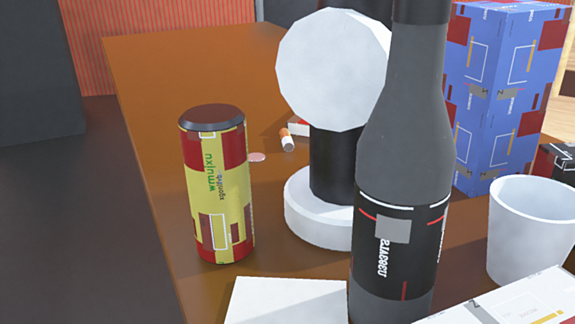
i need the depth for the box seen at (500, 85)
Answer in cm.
41.5 centimetres.

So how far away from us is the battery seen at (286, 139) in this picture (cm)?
58.4 centimetres.

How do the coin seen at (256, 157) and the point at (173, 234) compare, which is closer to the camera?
The point at (173, 234).

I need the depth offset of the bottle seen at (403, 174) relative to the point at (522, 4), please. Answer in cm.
-17.5 centimetres.

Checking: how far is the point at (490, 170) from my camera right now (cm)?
46.2 centimetres.

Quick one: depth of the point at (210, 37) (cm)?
126.7 centimetres.

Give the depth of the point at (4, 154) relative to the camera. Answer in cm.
228.6 centimetres.

